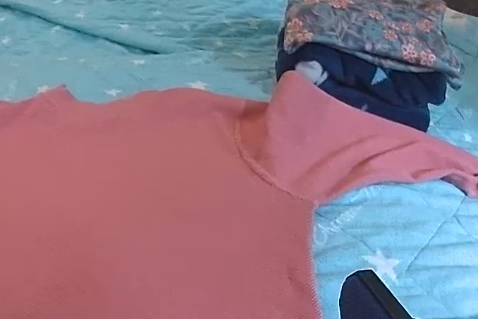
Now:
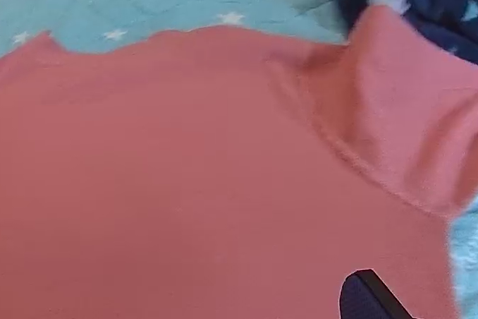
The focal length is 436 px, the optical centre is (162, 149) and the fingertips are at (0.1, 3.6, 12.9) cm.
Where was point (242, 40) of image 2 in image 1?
[197, 98]
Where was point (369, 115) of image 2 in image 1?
[272, 144]
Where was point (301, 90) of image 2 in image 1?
[234, 132]
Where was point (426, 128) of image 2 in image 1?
[318, 155]
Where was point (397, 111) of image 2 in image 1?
[295, 143]
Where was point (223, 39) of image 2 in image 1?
[184, 97]
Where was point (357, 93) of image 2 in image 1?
[266, 130]
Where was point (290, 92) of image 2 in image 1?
[227, 133]
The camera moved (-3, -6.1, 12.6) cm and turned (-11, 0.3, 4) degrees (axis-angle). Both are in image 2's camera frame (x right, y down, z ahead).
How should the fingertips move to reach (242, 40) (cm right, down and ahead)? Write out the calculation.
In image 1: (197, 98)
Lens distortion: small
Corrected for the turn = (197, 98) rotated by (11, -0.3, -4) degrees = (189, 8)
Shift in x = 189 - 242 = -53 px
Pixels from centre = 189 - 162 = 27 px
Depth = (focal length * move right - pixels from centre * move ahead) / shift = (436 * (-3) - 27 * 12.6) / (-53) = (-1308 - 340.2) / (-53) = -1648.2 / (-53) = 31.1 cm
Right of the camera ~ 5.9 cm
Down from the camera ~ -8.1 cm
From the fingertips = (right, down, depth) - fingertips = (5.9, -8.1, 31.1) - (0.1, 3.6, 12.9) = (5.8, -11.7, 18.2) cm
Between the fingers? no
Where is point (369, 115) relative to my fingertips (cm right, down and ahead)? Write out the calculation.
In image 1: (272, 144)
Lens distortion: too large to triangulate
Estimated depth ~ 23.1 cm
Right of the camera ~ 12.0 cm
Down from the camera ~ -2.0 cm
From the fingertips = (right, down, depth) - fingertips = (12.0, -2.0, 23.1) - (0.1, 3.6, 12.9) = (11.9, -5.6, 10.2) cm
Between the fingers? no
